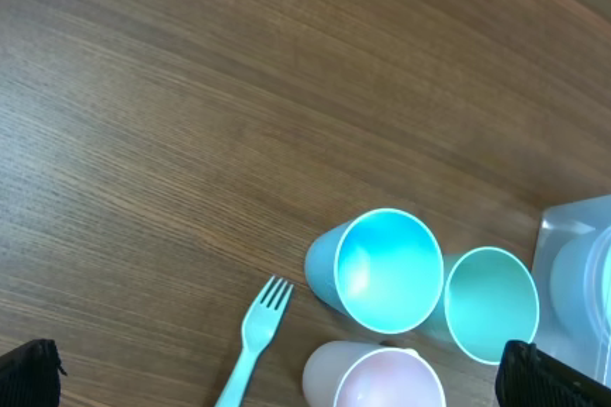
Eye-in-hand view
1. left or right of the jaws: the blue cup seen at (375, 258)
right
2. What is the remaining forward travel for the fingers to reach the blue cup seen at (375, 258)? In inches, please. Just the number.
8.9
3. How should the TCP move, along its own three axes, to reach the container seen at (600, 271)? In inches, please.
right by 9.3, down by 4.8, forward by 8.2
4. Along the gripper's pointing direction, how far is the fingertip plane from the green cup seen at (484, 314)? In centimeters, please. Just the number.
19.3
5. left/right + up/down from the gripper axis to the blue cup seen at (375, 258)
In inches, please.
right by 2.8, down by 4.8
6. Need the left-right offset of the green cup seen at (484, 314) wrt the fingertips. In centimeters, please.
right by 15.0
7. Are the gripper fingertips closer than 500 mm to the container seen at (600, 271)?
Yep.
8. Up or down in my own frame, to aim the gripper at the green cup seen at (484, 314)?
down
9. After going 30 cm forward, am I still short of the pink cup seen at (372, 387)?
Nope.
